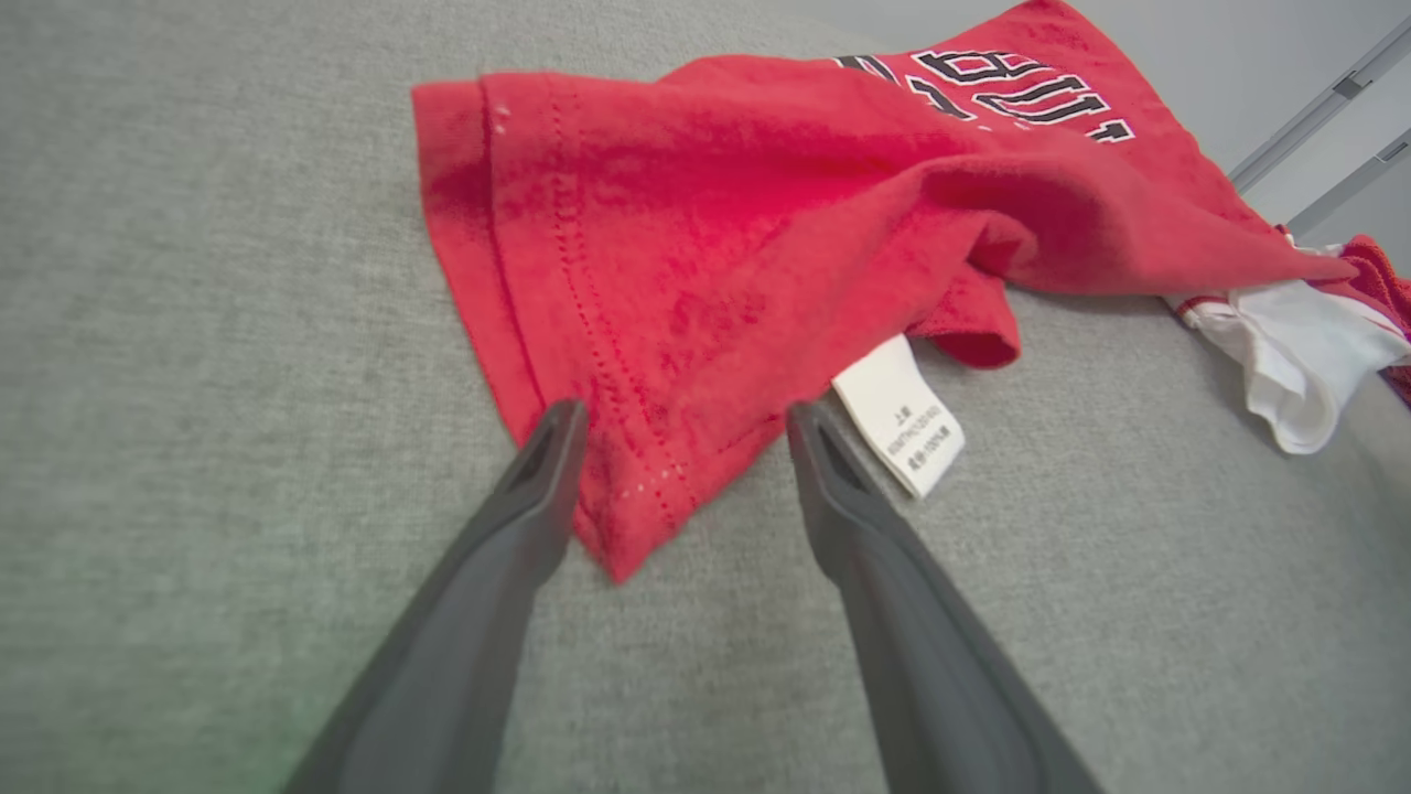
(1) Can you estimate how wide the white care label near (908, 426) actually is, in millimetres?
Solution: approximately 31 millimetres
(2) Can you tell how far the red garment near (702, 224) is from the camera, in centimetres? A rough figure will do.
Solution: approximately 13 centimetres
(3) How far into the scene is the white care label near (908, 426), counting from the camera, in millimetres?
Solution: approximately 121 millimetres
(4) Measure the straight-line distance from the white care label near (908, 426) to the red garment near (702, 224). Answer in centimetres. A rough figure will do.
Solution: approximately 7 centimetres
